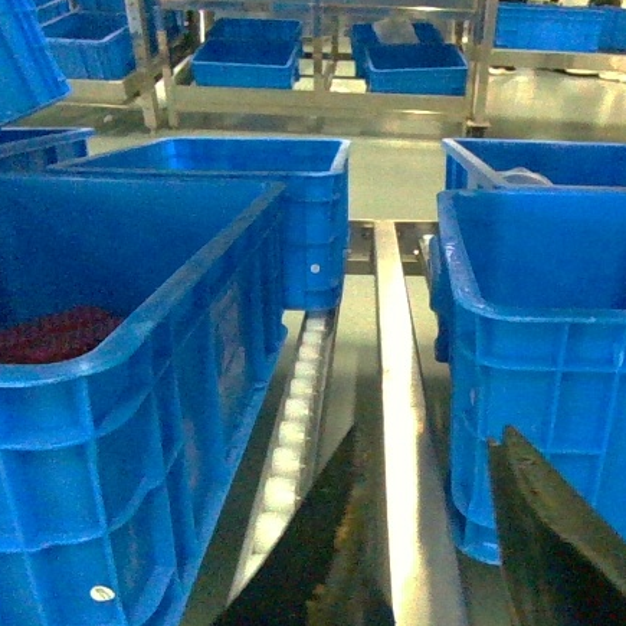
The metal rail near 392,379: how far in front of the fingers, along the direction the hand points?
~36.2 centimetres

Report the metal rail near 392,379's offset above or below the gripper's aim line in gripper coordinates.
25.2 centimetres down

